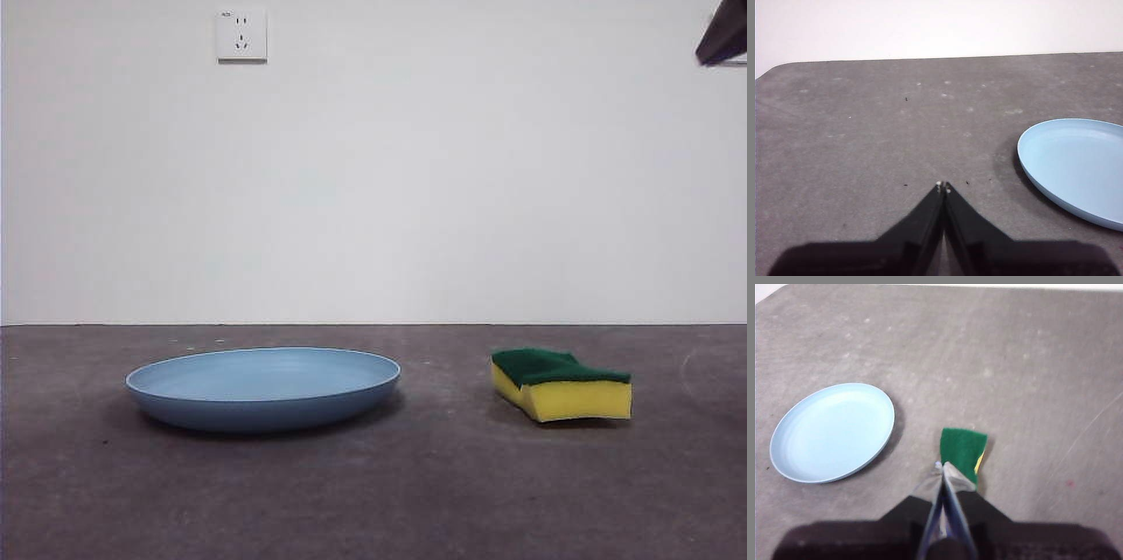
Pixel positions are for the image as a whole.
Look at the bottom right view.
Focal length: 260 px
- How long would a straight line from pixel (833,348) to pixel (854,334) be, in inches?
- ~2.6 inches
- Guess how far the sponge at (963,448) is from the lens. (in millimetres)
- ~359 millimetres
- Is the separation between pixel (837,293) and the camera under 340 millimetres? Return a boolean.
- False
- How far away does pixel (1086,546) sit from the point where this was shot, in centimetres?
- ~5.3 centimetres
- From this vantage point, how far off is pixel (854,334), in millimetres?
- ~647 millimetres
